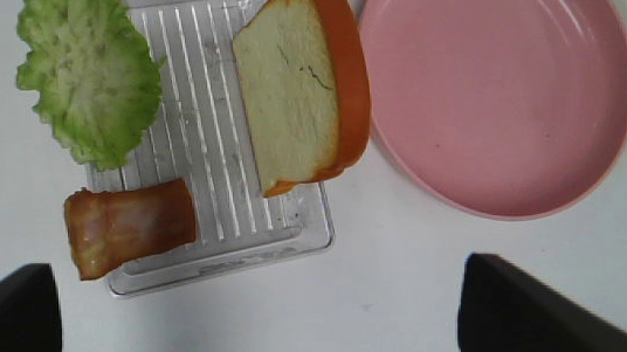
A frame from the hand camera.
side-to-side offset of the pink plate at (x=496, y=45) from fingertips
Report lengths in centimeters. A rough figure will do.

Right: 18 centimeters

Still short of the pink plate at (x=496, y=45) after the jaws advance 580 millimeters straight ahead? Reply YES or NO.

NO

